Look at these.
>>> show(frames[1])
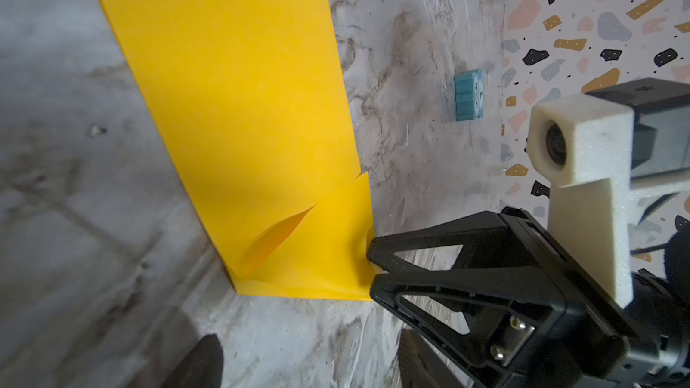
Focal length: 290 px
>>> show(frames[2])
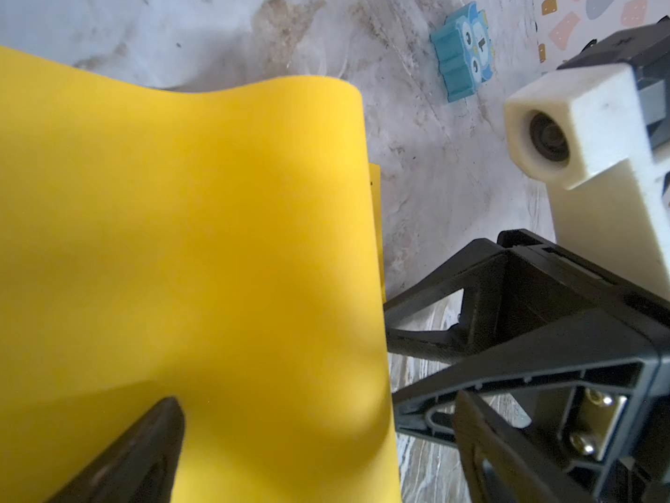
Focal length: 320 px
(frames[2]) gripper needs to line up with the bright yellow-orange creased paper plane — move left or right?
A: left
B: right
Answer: A
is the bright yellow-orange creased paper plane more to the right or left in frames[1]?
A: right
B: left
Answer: B
